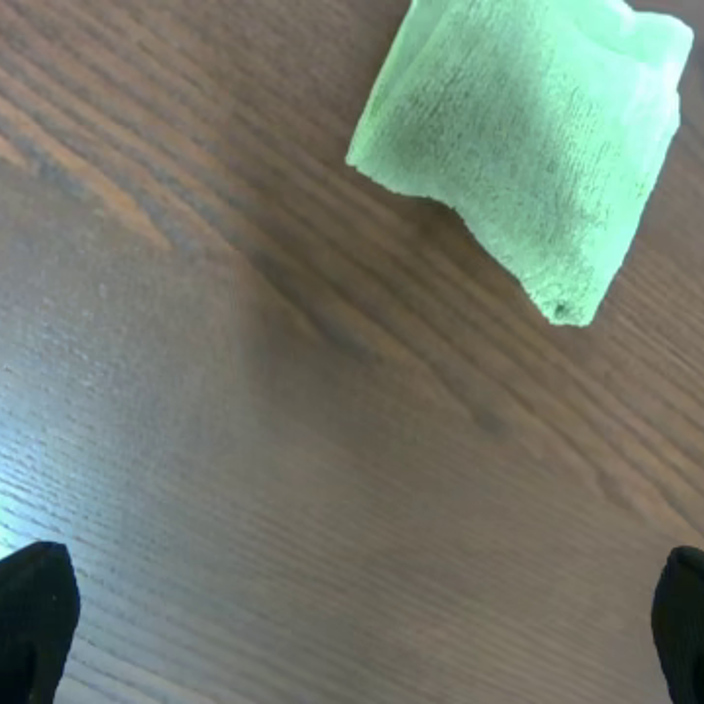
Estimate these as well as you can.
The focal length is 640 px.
<question>In the gripper frame, what's the up/down move from the current aim to the cloth located at (521, 120)? A rough figure will do.</question>
<answer>4 cm up.</answer>
<question>So is the cloth located at (521, 120) left of the fingers, or right of them?</question>
<answer>Right.</answer>
<question>I need the approach-axis distance from the fingertips to the cloth located at (521, 120). A rough figure will do.</question>
<answer>23 cm.</answer>
